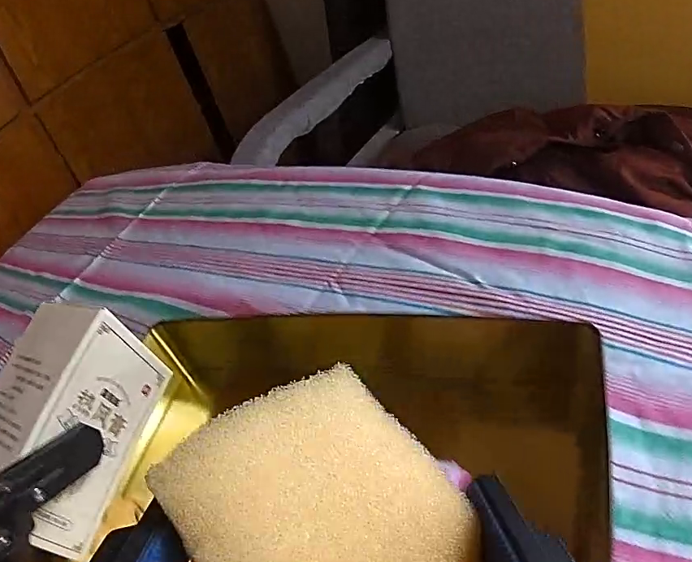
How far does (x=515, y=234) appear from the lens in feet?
1.181

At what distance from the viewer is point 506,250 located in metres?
0.349

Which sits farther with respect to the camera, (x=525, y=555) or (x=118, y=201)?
(x=118, y=201)

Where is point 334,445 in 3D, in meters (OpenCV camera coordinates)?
(-0.002, 0.034, 0.100)

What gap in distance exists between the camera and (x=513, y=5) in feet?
2.430

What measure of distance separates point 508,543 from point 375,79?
40.00 inches

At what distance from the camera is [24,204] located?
0.810 meters

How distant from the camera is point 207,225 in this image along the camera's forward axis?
1.667ft

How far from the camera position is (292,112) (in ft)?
2.392

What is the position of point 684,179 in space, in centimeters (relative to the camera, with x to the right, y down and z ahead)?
(39.3, -13.1, 47.9)

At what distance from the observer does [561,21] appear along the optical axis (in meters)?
0.708

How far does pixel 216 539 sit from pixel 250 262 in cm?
35.8

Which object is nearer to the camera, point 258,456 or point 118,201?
point 258,456

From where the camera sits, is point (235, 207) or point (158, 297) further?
point (235, 207)

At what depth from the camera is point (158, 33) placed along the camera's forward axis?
1.010m

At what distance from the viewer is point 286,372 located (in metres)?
0.316

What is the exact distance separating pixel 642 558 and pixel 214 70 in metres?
1.289

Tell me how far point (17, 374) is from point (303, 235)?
0.965ft

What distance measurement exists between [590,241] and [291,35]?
1273 mm

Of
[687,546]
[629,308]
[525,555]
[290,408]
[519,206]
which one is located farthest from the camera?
[519,206]

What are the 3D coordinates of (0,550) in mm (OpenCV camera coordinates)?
(-97, 71, 99)

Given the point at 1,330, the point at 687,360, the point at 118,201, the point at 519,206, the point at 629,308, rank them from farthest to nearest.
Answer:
the point at 118,201 > the point at 1,330 > the point at 519,206 > the point at 629,308 > the point at 687,360

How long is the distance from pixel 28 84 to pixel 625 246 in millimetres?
993
